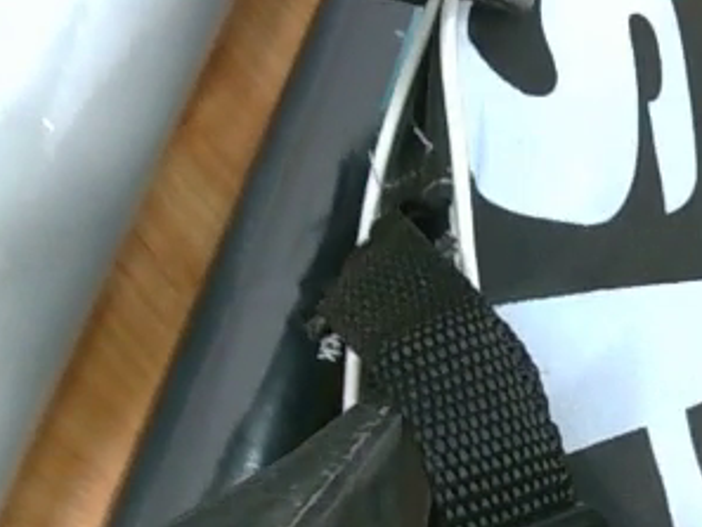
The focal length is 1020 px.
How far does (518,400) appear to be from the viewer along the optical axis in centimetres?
14.5

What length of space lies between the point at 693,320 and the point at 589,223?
3.9 centimetres

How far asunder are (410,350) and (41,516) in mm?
203

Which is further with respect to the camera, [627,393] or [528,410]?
[627,393]

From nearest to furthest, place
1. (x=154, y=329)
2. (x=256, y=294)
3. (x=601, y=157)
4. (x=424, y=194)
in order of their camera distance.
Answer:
(x=424, y=194), (x=601, y=157), (x=256, y=294), (x=154, y=329)

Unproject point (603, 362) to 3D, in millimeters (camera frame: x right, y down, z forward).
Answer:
(48, 19, 188)

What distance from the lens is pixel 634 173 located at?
0.695 ft

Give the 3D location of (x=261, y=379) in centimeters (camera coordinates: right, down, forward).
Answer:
(-2.1, 3.0, 27.1)

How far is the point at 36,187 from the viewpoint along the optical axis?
29.2cm

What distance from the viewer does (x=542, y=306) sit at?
179 mm

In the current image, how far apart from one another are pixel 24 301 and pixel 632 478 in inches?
6.72

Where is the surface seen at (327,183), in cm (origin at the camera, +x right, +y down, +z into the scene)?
(-0.5, -2.2, 29.2)

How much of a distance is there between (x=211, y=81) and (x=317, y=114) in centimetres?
7.6

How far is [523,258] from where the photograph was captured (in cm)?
17.9

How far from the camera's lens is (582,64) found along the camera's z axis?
0.691 ft

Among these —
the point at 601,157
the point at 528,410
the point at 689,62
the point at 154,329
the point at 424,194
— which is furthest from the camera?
the point at 154,329

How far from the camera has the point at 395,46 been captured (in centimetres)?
30.7

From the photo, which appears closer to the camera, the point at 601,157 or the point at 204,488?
the point at 601,157

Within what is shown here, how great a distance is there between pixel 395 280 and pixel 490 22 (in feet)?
0.220

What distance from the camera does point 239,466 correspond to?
26.4 cm

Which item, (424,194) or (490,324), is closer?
(490,324)

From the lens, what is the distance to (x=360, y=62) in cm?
30.8

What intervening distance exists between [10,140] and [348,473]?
0.212 meters
